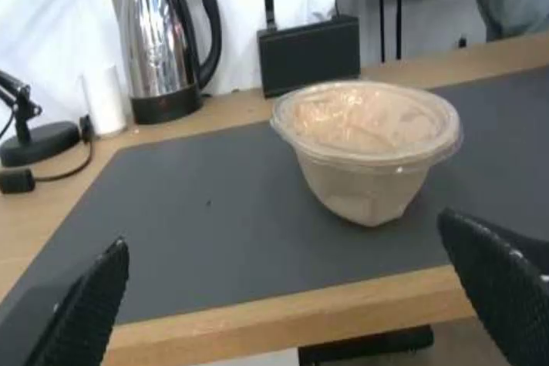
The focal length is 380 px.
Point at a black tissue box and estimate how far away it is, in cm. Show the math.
Pixel: (302, 55)
Opposite edges: (260, 64), (358, 46)
Size in the image = sqrt((358 - 260)**2 + (64 - 46)**2) = 100 px
True size ~ 19.5 cm
Distance = focal length * true size / size in the image = 380 * 19.5 / 100 = 74.1 cm
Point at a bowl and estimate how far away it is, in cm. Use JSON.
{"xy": [385, 163], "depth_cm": 26.1}
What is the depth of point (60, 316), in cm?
8.1
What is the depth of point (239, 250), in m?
0.326
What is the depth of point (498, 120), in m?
0.450
